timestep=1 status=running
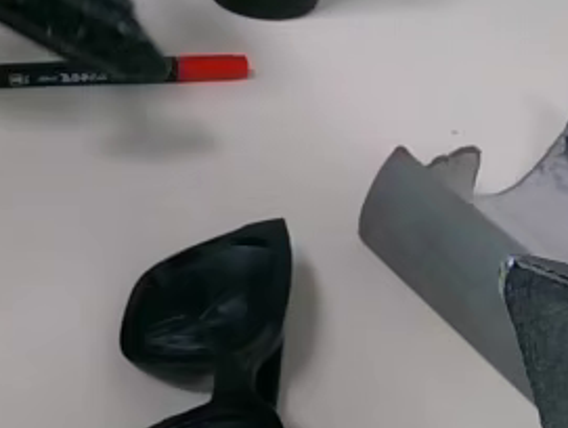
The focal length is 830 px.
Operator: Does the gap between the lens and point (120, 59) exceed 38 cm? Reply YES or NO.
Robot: NO
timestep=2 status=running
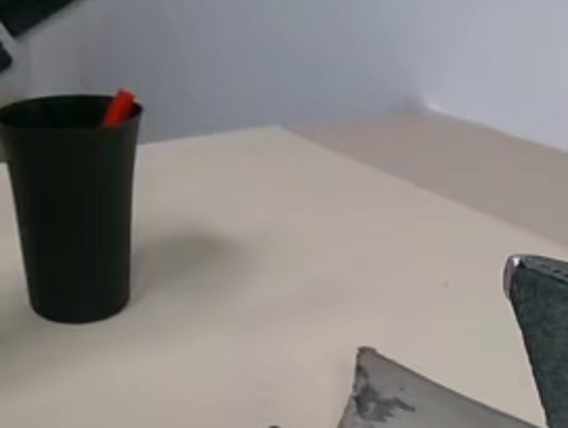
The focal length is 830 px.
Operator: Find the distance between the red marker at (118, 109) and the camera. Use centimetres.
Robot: About 45.1 cm.
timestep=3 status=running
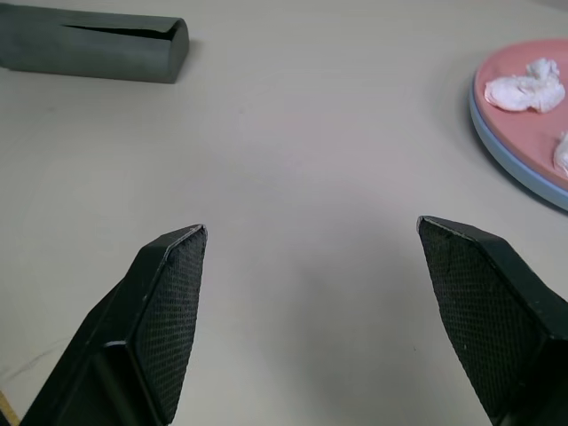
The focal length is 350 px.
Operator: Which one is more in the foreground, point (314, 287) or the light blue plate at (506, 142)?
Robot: Point (314, 287) sits closer.
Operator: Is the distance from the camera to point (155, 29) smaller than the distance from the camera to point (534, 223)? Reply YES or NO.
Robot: NO
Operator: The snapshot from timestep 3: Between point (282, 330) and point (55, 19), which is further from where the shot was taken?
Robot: Point (55, 19) is deeper.
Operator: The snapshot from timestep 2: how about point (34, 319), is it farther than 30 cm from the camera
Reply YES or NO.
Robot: YES
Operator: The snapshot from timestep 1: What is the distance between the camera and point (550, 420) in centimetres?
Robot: The depth is 9.7 cm.
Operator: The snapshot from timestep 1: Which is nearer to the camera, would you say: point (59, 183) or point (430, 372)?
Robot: That would be point (430, 372).
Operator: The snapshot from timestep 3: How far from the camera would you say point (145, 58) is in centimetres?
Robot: I'd say 28.0 cm.
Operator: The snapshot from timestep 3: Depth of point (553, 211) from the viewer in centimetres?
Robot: The depth is 23.1 cm.
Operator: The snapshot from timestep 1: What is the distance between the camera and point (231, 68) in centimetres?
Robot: It's 37.2 cm away.
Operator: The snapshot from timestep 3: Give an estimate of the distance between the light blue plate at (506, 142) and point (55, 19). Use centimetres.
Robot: approx 36.0 cm
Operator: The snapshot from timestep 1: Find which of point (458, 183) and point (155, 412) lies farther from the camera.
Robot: Point (458, 183) is further away.
